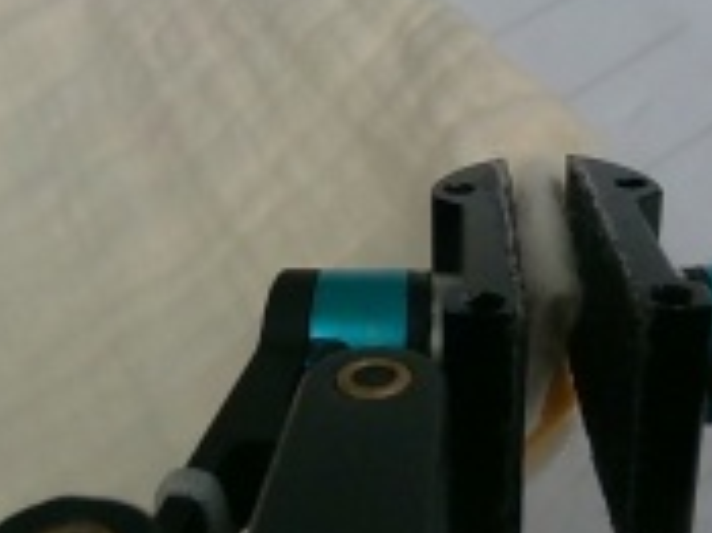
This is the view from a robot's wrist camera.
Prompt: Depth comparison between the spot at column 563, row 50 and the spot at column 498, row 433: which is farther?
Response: The spot at column 563, row 50

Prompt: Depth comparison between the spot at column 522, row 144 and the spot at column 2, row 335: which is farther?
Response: The spot at column 2, row 335

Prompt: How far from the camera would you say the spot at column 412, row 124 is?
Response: 15.7 centimetres

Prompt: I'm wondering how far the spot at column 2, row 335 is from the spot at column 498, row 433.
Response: 11.6 centimetres

